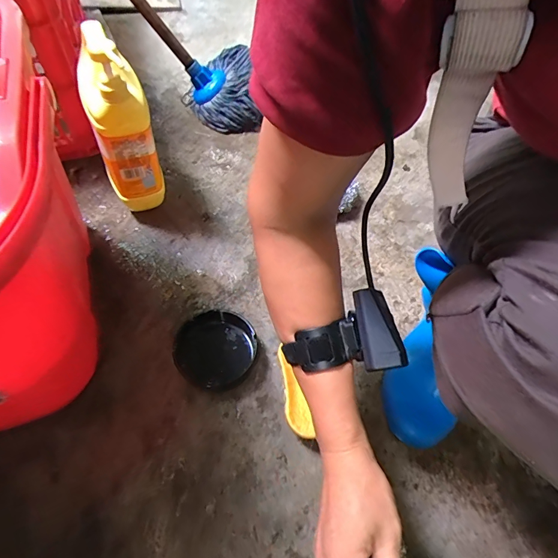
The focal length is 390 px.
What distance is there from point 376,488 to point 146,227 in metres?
0.489

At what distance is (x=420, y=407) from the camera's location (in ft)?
1.491

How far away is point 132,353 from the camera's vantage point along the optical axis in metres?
0.495

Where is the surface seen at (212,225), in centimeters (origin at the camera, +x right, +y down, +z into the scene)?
(-10.7, -8.6, 62.4)

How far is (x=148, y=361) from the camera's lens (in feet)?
1.614

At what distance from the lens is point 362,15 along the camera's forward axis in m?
0.156

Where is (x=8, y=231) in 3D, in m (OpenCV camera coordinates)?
(-0.152, -0.026, 0.218)

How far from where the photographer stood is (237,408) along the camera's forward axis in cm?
46.7

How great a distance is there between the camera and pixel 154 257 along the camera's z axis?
0.585 metres

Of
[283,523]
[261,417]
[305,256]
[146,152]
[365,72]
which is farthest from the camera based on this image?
[146,152]

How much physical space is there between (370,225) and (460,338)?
0.446m

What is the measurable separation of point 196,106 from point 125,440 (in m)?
0.626

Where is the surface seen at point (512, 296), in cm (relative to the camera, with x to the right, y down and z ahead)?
(11.2, 0.8, 18.6)

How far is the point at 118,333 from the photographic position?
503 millimetres

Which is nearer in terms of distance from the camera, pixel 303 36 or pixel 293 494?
pixel 303 36

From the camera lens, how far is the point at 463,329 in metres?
0.214

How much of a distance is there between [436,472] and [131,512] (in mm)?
336

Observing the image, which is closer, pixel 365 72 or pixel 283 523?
pixel 365 72

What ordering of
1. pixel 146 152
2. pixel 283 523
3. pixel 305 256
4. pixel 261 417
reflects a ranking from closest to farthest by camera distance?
pixel 305 256, pixel 283 523, pixel 261 417, pixel 146 152

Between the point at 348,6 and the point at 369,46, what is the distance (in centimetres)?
1.7

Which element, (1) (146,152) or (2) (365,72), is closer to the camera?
(2) (365,72)

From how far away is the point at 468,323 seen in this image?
8.22 inches
